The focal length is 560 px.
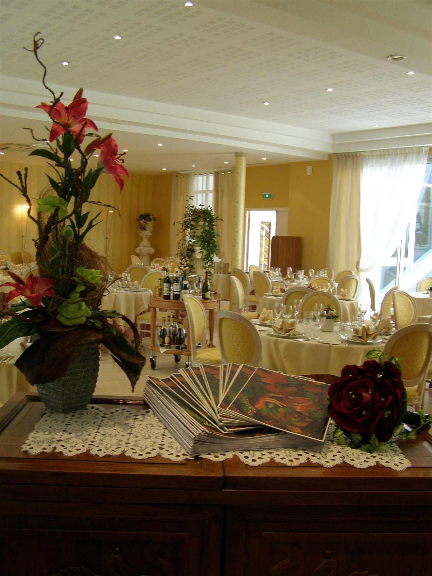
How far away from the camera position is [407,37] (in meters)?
5.11

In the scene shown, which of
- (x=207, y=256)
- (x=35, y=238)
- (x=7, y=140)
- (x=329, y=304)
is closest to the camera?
(x=35, y=238)

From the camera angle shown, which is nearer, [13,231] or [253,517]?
[253,517]

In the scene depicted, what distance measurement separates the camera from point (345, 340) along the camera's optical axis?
440cm

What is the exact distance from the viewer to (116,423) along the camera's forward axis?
1.29 meters

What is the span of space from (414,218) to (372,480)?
1079 centimetres

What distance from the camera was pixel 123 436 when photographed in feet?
3.96

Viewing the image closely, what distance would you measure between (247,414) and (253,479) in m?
0.17

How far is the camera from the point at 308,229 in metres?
12.8

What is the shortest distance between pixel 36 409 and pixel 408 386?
350 centimetres

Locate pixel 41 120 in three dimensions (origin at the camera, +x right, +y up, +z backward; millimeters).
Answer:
(-2831, 2722, -9008)

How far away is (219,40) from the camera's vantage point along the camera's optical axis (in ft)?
20.2

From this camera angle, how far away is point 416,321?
20.7ft

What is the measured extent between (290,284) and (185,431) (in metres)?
8.24

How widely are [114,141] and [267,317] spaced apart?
12.2 feet

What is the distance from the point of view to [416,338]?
4047mm

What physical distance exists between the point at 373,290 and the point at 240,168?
412cm

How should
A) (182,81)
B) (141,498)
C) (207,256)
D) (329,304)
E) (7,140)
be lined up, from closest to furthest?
1. (141,498)
2. (329,304)
3. (182,81)
4. (207,256)
5. (7,140)

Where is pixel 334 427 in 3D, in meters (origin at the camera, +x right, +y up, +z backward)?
(0.28, -0.33, -1.30)

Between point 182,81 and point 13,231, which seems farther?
point 13,231

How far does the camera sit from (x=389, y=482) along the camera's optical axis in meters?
1.06

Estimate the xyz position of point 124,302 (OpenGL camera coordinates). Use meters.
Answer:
(-1.23, -0.19, -7.43)
